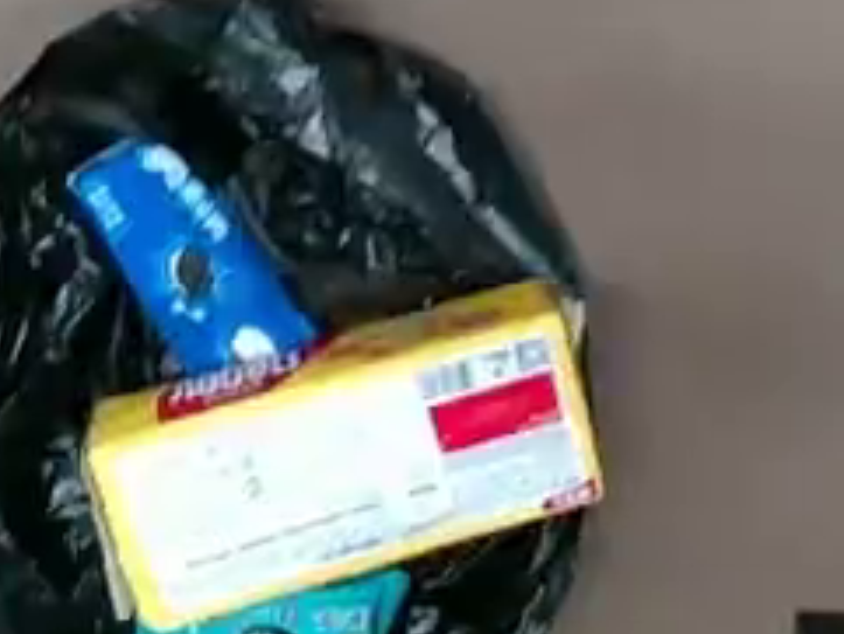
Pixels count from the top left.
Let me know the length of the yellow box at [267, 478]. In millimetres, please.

200 mm

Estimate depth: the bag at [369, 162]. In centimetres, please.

54.0 cm

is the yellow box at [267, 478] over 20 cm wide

no

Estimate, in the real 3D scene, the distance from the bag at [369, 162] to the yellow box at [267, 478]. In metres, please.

0.137 m

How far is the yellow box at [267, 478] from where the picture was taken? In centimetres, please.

55.6 cm

